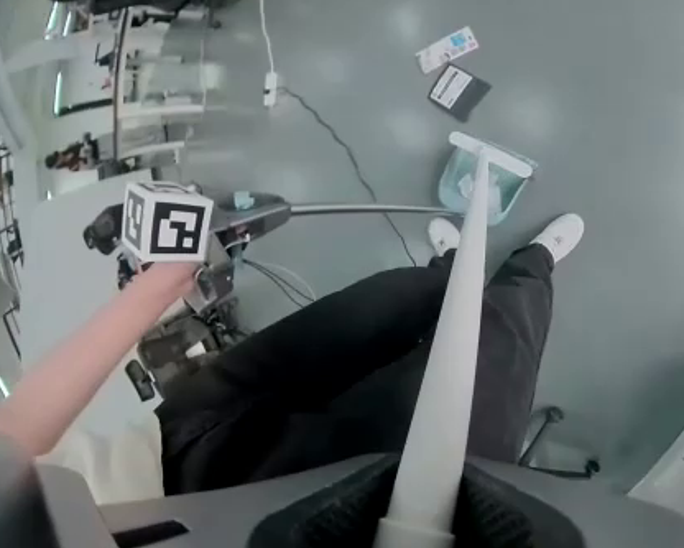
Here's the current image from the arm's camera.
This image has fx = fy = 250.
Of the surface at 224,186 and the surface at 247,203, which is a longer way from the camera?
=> the surface at 224,186
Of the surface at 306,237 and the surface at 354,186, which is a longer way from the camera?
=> the surface at 306,237
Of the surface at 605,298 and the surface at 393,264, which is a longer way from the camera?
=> the surface at 393,264
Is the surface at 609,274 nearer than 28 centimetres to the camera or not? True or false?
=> false
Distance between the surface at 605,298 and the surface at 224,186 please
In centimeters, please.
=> 251.4 centimetres
